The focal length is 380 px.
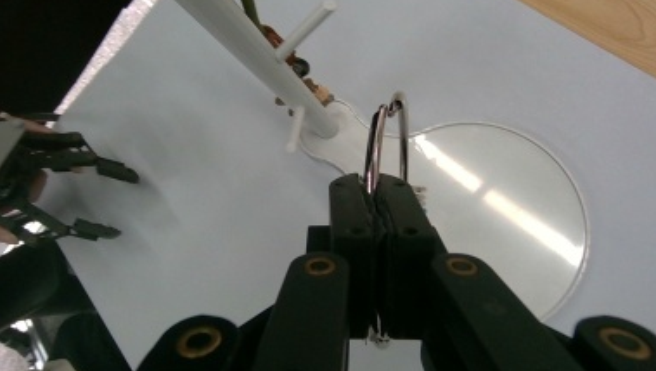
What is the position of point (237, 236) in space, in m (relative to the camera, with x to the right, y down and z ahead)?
(-0.087, 0.050, 0.368)

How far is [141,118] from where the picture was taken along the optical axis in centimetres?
43.7

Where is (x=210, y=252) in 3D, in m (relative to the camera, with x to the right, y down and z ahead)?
(-0.116, 0.066, 0.375)

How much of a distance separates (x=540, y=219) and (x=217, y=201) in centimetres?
29.0

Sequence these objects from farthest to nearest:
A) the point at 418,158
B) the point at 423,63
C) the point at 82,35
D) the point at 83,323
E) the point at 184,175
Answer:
1. the point at 82,35
2. the point at 83,323
3. the point at 184,175
4. the point at 423,63
5. the point at 418,158

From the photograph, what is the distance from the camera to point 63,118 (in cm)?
48.1

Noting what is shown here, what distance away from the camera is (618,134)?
0.276 meters

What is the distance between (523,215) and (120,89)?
18.01 inches

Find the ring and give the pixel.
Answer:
[388,139]

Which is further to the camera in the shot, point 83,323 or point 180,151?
point 83,323

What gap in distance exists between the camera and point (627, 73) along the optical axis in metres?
0.282

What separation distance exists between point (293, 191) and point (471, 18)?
0.224m

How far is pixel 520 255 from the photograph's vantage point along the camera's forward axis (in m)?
0.273

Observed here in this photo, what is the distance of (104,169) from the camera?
1.201 feet

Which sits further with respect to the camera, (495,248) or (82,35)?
(82,35)

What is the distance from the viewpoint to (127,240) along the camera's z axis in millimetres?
412

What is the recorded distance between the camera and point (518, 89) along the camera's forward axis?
306 mm

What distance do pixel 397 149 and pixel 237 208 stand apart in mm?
166
